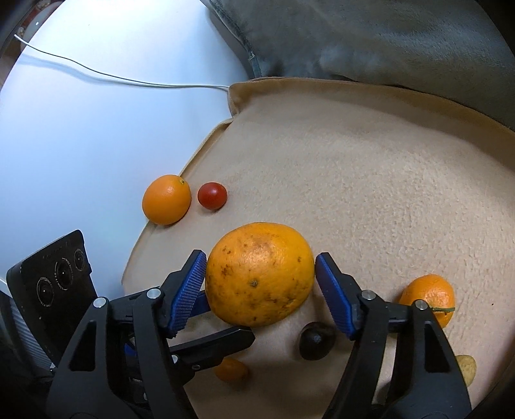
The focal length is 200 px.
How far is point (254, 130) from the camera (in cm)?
25.2
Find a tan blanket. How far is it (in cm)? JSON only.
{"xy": [397, 182], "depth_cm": 12.3}
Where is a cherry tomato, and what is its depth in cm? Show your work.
Location: (211, 195)
Endpoints: (197, 196), (227, 196)
Size in pixels = 227 - 197 = 30 px
True size ≈ 3.4 cm
Distance from the camera = focal length · true size / size in pixels = 200 · 3.4 / 30 = 22.7 cm
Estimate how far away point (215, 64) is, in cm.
24.6
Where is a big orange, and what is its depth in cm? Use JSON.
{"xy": [167, 199], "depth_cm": 23.5}
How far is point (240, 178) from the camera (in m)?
0.23
